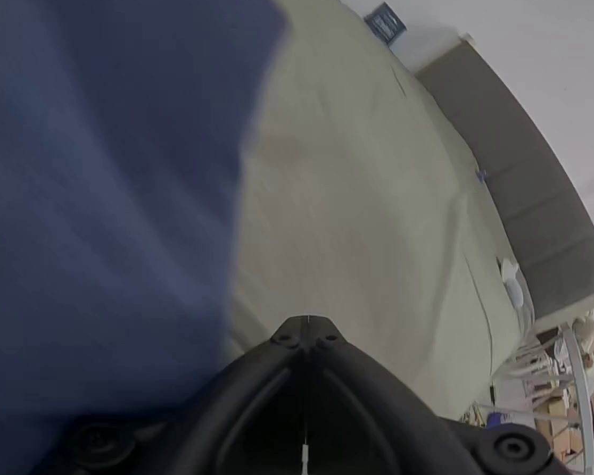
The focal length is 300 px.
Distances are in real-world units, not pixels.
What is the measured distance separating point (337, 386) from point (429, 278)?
238 millimetres

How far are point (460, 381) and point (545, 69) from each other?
1.976 m

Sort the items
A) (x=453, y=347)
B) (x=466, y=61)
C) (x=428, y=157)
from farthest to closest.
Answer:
(x=466, y=61) → (x=428, y=157) → (x=453, y=347)

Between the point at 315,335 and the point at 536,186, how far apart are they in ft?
3.263

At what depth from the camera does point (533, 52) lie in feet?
3.593

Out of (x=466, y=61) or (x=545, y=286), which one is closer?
(x=545, y=286)

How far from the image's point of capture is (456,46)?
100.6 cm

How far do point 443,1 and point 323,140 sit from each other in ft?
4.065

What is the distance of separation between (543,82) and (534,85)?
0.289ft

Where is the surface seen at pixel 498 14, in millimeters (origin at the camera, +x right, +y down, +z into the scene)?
(933, -997, 903)

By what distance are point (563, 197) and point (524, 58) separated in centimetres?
107.7

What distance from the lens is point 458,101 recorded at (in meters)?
0.973

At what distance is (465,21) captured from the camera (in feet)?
3.128

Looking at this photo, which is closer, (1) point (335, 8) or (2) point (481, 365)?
(2) point (481, 365)

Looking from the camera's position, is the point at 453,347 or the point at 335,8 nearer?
the point at 453,347

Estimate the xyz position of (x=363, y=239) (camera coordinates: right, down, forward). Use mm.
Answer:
(49, 2, 222)

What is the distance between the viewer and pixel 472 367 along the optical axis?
0.986ft

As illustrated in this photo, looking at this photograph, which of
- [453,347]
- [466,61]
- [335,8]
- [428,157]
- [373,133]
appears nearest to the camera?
[453,347]

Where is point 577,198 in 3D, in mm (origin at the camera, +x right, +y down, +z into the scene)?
(842, -82, 641)

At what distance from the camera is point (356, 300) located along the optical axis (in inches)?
7.62

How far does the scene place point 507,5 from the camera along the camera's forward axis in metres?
0.855

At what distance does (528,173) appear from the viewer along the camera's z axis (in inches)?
29.84

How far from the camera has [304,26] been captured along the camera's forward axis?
1.043ft
